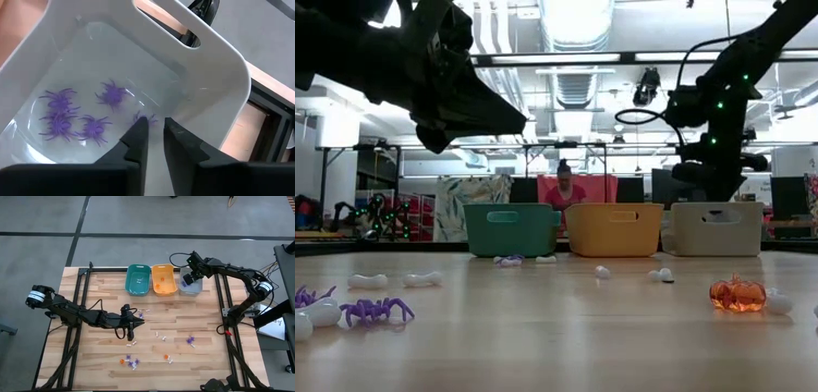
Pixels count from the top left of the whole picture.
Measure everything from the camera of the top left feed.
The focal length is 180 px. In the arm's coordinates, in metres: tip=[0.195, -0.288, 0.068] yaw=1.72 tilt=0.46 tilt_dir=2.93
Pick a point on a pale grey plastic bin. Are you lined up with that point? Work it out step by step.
Pale grey plastic bin: pixel (225, 71)
Spot straight below the gripper: (140, 120)
Offset right in the image ≈ 0.049 m
Offset up in the image ≈ 0.037 m
Image right, in the arm's axes = (cos(yaw), sin(yaw)) = (cos(1.72), sin(1.72)) = (-0.149, 0.989)
Image up, in the arm's axes = (-sin(yaw), cos(yaw)) = (-0.989, -0.149)
Move = offset right × image right + offset up × image up = 0.049 × (-0.149, 0.989) + 0.037 × (-0.989, -0.149) = (-0.044, 0.043) m
Goal = tip + move = (0.195, -0.288) + (-0.044, 0.043) = (0.151, -0.245) m
Length of the move = √((-0.044)² + 0.043²) = 0.062 m
Lined up (within 0.02 m)? 0.062 ≥ 0.02, so no
